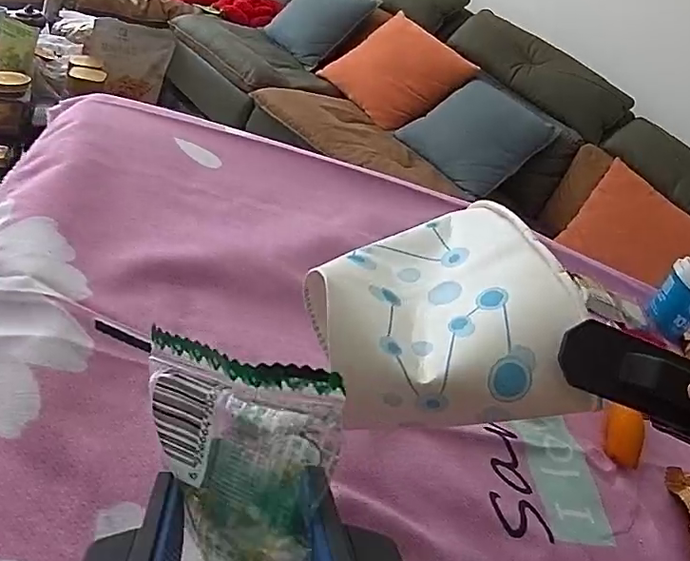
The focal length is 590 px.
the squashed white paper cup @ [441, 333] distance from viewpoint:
17.5 cm
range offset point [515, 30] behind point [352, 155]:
38.6 cm
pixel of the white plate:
white plate not visible
